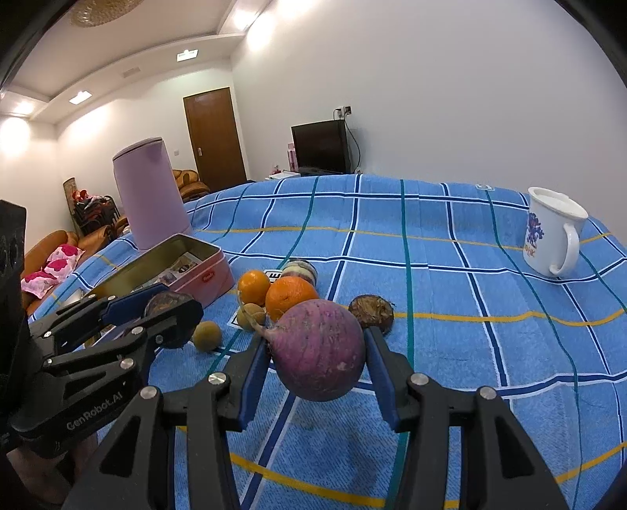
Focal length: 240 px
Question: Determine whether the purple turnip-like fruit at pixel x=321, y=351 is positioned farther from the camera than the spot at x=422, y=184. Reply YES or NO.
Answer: NO.

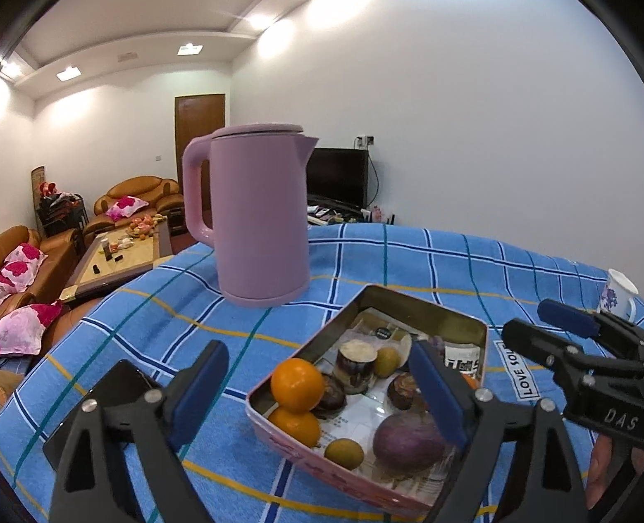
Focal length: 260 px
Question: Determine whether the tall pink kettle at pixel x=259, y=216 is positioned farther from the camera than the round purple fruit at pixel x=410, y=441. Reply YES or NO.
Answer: YES.

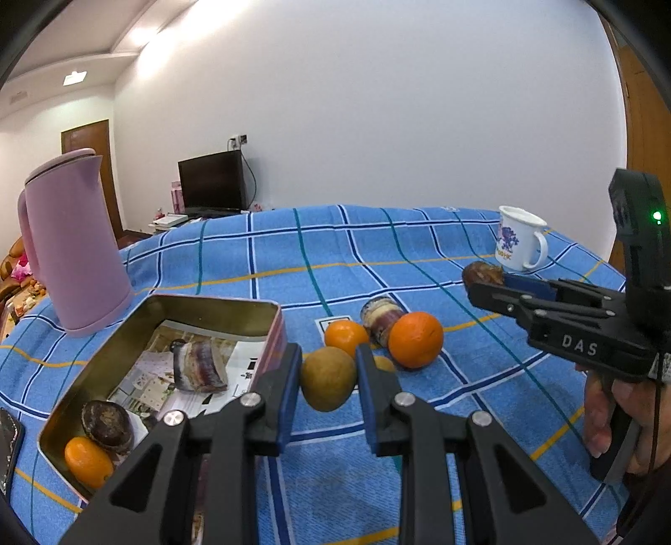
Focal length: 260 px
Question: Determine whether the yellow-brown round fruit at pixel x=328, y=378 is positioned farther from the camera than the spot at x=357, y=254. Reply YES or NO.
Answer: NO.

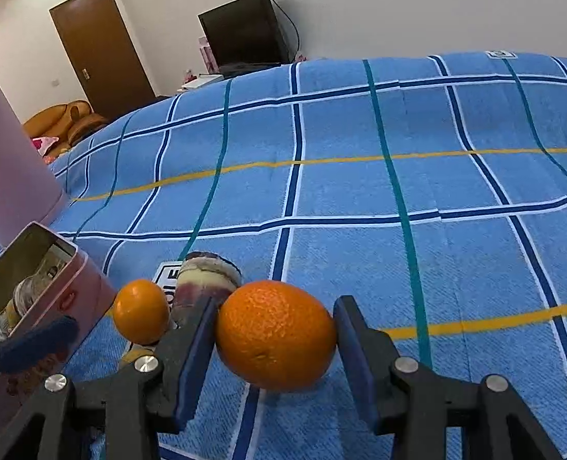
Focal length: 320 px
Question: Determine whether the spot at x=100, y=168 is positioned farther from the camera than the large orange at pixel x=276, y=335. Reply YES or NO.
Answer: YES.

